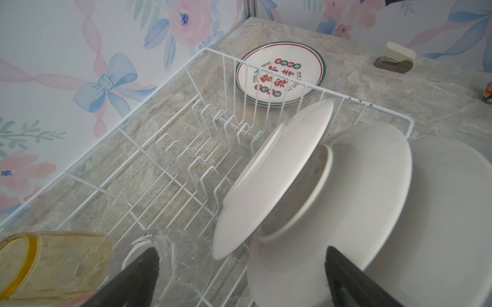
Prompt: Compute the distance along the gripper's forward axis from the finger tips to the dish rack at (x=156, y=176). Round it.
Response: About 0.23 metres along the axis.

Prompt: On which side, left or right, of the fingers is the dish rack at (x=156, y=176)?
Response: Left, I think.

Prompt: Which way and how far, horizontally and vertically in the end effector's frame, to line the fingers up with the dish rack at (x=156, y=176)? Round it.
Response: Go 0.16 metres to the left and 0.09 metres down.

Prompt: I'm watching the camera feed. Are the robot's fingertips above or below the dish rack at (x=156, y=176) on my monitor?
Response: The robot's fingertips appear below the dish rack at (x=156, y=176) in the picture.

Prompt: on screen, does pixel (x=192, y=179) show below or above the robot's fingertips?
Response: Pixel (x=192, y=179) appears above the robot's fingertips in the frame.

